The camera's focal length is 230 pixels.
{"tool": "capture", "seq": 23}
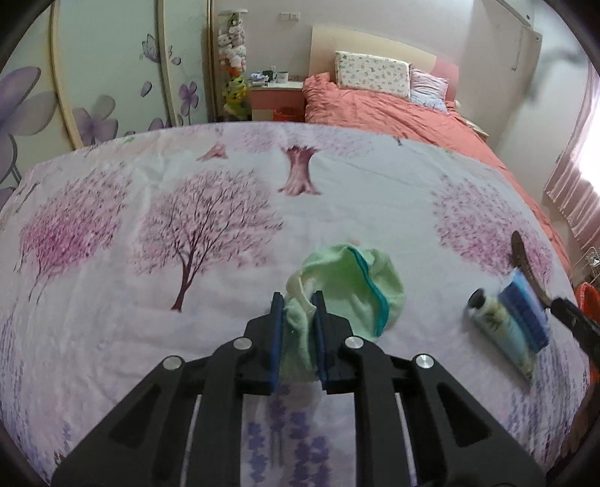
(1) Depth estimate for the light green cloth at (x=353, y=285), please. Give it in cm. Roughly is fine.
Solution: 13 cm.
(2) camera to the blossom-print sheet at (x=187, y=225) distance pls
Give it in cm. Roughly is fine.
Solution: 17 cm.
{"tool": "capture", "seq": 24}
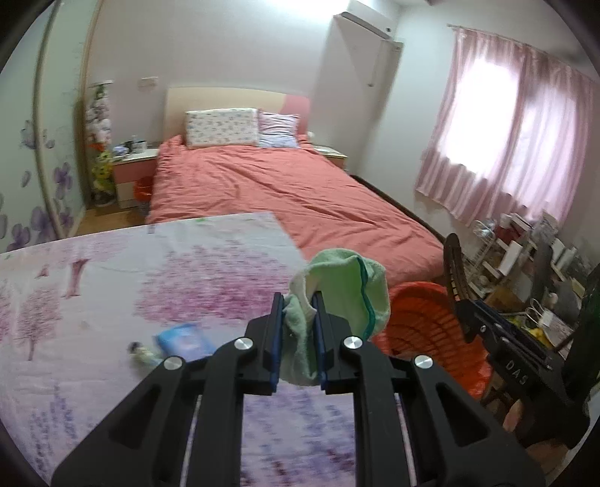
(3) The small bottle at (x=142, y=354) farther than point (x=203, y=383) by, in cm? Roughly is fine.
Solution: 13 cm.
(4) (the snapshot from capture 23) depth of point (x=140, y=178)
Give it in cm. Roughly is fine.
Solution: 21 cm.
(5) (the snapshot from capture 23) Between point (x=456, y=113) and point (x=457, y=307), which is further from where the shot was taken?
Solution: Point (x=456, y=113).
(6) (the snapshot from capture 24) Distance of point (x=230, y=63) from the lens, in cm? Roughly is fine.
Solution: 158 cm.
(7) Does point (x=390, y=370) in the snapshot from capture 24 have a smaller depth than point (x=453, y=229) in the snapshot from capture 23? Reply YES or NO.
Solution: YES.
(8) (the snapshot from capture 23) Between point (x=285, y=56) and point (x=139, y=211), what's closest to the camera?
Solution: Point (x=139, y=211).
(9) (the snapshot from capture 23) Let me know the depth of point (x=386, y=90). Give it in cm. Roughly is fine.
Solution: 146 cm.
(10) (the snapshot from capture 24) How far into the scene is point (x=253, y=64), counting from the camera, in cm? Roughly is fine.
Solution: 168 cm.
